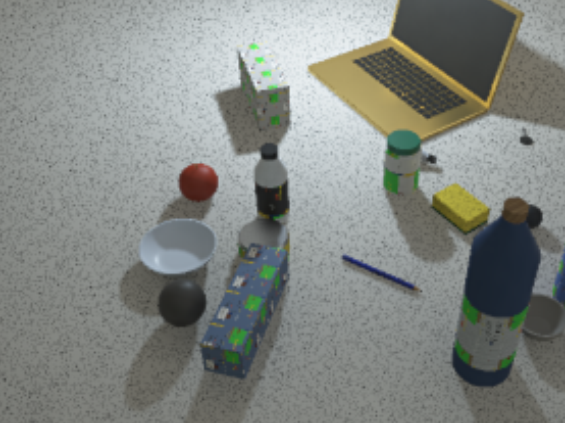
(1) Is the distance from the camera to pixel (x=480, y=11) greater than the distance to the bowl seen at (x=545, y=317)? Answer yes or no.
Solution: Yes.
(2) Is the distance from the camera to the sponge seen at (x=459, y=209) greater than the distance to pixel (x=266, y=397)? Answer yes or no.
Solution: Yes.
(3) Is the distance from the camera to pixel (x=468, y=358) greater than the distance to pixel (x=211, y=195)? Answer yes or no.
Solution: No.
